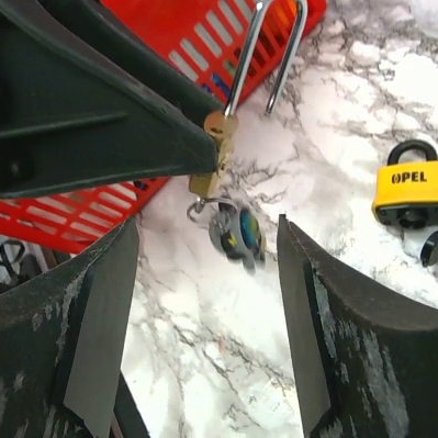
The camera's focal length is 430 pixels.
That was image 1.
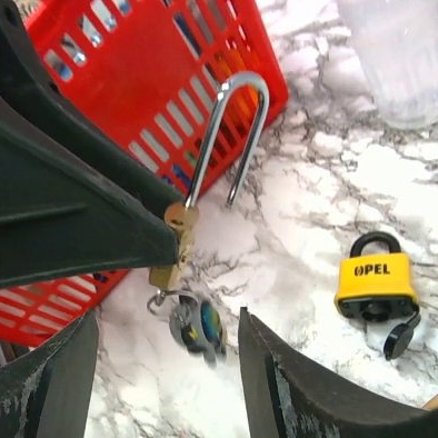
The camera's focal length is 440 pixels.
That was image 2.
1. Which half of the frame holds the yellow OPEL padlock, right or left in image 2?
right
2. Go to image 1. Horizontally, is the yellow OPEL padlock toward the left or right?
right
